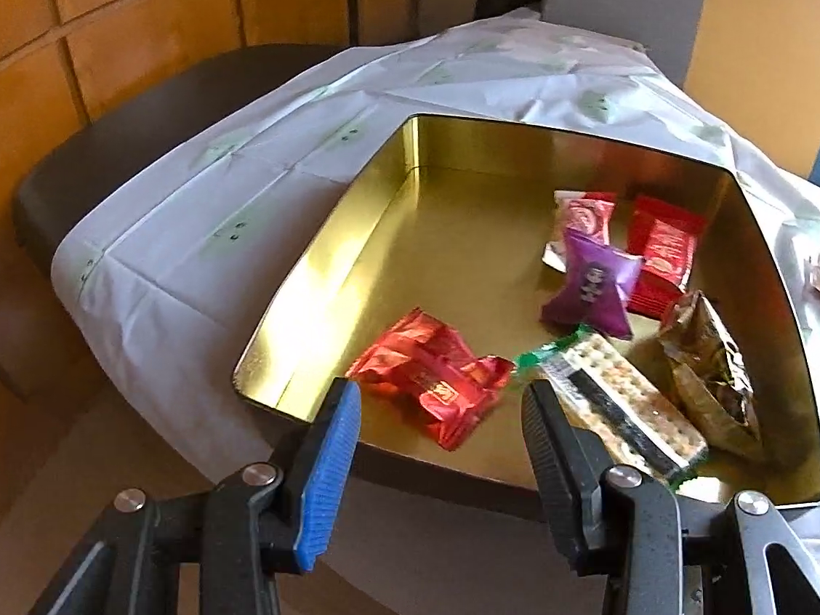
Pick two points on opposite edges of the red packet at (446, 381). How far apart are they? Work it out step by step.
Physical span ~ 6.8 cm
Opposite edges: (382, 333), (488, 414)
Apparent span = sqrt((488 - 382)**2 + (414 - 333)**2) = 133 px
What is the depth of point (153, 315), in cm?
25.8
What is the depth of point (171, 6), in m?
0.59
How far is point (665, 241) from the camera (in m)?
0.29
